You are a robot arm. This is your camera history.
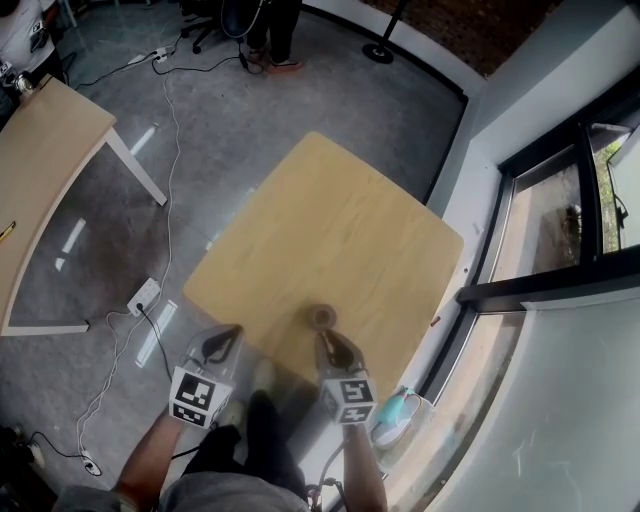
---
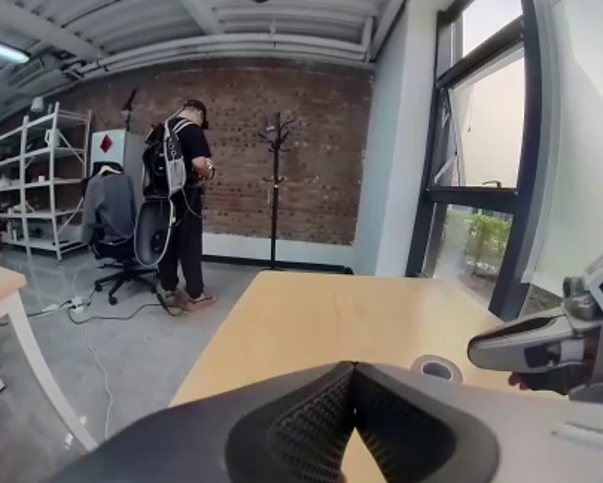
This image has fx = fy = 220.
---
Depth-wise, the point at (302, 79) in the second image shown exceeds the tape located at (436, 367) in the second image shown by 2.15 meters.
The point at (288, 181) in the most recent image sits 2.65 meters from the camera.
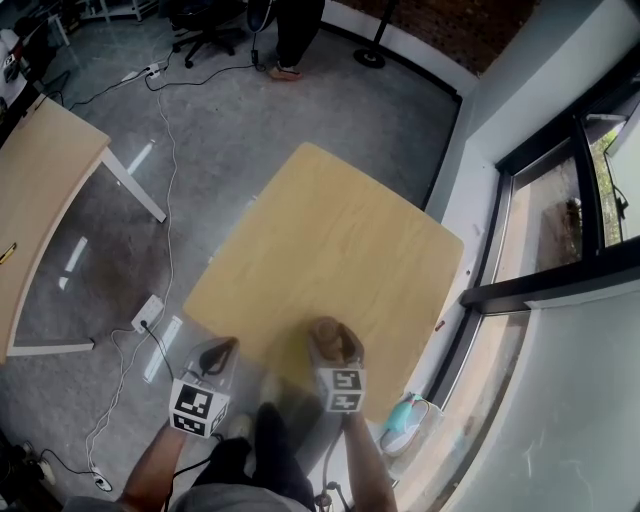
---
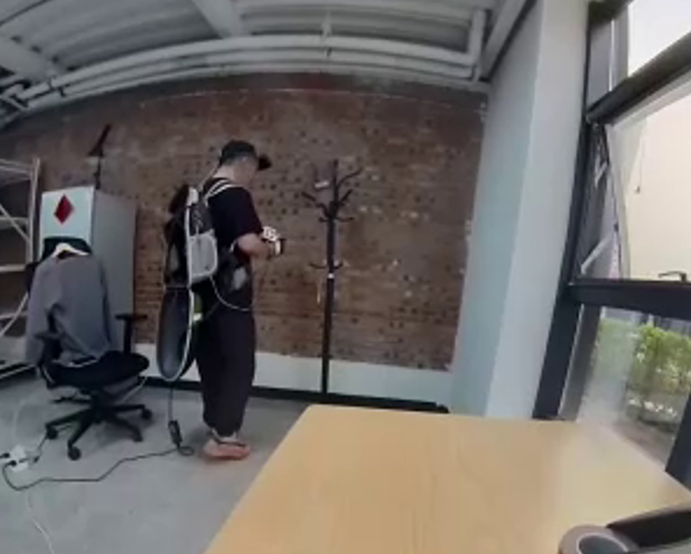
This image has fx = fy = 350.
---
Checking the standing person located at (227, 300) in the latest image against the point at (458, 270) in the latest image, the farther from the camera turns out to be the point at (458, 270) in the latest image.
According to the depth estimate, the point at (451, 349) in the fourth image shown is 2.64 meters from the camera.
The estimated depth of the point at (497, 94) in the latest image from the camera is 2.28 meters.
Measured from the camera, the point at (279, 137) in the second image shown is 2.26 meters away.
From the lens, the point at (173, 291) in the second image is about 1.82 meters away.
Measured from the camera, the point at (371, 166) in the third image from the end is 2.13 meters away.
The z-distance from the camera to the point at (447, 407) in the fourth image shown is 2.53 meters.
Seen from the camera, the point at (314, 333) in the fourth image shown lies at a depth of 2.77 meters.
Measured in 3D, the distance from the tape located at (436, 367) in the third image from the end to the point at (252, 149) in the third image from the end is 2.78 meters.
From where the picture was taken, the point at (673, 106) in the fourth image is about 0.98 meters away.
